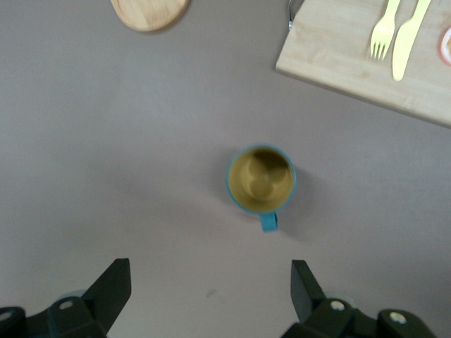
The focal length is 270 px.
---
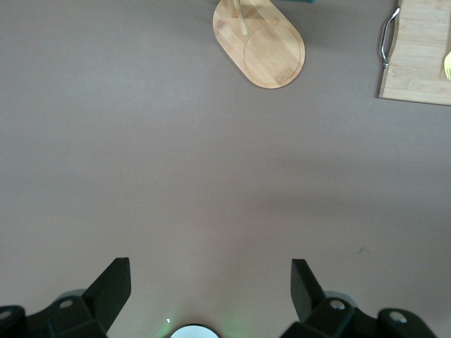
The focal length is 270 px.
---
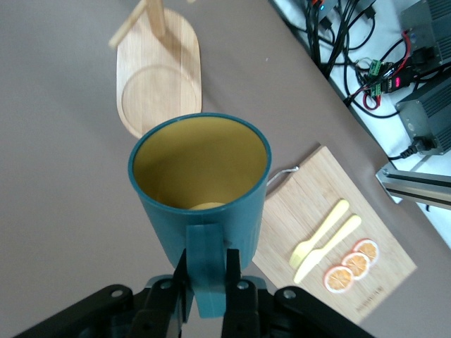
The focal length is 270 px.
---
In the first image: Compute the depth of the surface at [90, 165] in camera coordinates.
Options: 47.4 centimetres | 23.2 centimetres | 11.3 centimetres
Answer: 47.4 centimetres
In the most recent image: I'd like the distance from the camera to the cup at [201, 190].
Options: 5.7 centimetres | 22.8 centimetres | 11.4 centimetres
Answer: 22.8 centimetres
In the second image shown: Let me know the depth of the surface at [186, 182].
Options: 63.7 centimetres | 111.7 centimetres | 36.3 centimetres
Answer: 63.7 centimetres
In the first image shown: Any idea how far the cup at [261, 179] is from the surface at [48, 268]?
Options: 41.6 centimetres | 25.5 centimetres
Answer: 41.6 centimetres
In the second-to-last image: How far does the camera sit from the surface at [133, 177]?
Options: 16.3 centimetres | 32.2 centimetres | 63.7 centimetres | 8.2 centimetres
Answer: 63.7 centimetres
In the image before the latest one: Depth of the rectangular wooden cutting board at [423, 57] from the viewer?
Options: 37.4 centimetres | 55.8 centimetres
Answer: 55.8 centimetres
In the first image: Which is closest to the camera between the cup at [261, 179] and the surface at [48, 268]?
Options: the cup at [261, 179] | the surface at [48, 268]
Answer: the cup at [261, 179]
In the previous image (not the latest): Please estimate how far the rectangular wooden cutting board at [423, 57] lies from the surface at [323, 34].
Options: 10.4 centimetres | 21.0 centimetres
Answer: 21.0 centimetres
